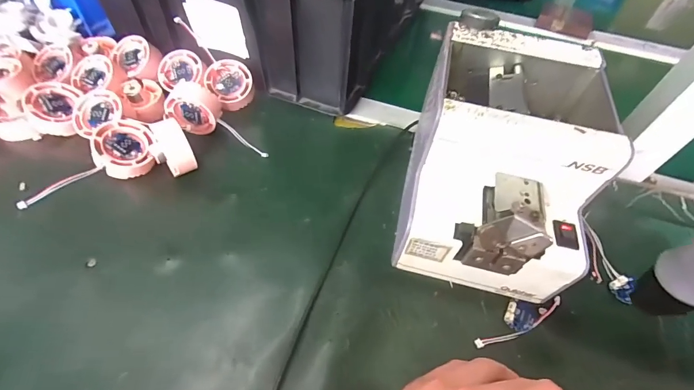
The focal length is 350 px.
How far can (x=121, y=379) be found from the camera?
249mm

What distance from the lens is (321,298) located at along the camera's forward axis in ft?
0.945

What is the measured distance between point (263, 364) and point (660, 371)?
31.6cm

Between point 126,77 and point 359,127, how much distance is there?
284mm

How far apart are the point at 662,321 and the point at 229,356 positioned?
0.356 meters

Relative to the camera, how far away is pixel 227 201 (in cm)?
35.8

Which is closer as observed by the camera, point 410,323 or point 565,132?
point 565,132

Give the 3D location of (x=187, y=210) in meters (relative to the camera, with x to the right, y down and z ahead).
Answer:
(-0.158, 0.015, 0.348)

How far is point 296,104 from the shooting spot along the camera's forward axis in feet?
1.410

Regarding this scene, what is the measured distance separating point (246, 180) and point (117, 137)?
0.423 ft

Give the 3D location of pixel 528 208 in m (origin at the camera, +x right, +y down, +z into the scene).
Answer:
(0.119, 0.009, 0.231)

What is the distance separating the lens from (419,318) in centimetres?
28.5

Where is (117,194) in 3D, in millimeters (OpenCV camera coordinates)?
(-219, 0, 334)

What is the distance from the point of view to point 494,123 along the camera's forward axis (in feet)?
0.740

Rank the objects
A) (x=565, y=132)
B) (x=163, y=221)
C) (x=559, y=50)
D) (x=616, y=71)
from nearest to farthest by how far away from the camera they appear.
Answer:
(x=565, y=132)
(x=559, y=50)
(x=163, y=221)
(x=616, y=71)

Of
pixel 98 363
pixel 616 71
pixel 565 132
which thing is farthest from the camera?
pixel 616 71

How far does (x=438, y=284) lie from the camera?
1.006 ft

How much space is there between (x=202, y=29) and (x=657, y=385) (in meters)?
0.568

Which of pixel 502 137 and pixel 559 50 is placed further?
pixel 559 50

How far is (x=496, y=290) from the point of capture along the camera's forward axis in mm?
280

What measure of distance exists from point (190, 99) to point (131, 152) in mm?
79

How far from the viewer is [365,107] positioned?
17.80 inches

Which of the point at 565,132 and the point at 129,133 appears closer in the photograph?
the point at 565,132
